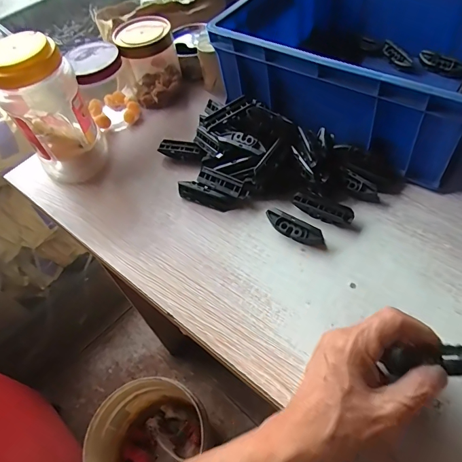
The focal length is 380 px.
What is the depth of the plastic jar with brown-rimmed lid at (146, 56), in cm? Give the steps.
Endpoints: (131, 19), (168, 104)
Real size ~ 14.2 cm
Size in the image = sqrt((168 - 131)**2 + (104 - 19)**2) = 93 px
Distance from the camera = focal length * real size / size in the image = 380 * 14.2 / 93 = 58.0 cm
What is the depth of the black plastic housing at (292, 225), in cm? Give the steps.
Endpoints: (266, 215), (325, 243)
Real size ~ 7.2 cm
Size in the image = sqrt((325 - 266)**2 + (243 - 215)**2) = 65 px
Distance from the camera = focal length * real size / size in the image = 380 * 7.2 / 65 = 42.1 cm
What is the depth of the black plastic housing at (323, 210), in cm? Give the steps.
Endpoints: (292, 199), (353, 220)
Real size ~ 7.4 cm
Size in the image = sqrt((353 - 292)**2 + (220 - 199)**2) = 65 px
Distance from the camera = focal length * real size / size in the image = 380 * 7.4 / 65 = 43.3 cm
